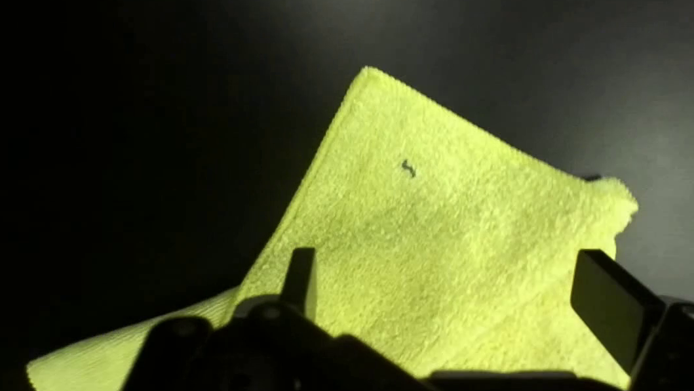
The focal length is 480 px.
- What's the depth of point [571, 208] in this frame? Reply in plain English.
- That's 22.8 centimetres.
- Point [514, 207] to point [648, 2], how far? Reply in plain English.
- They're about 11.2 centimetres apart.
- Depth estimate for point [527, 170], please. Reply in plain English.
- Looks like 23.3 centimetres.
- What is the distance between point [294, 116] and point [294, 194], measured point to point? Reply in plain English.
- The distance is about 4.0 centimetres.
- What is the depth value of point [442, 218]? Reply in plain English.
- Depth: 23.8 centimetres.
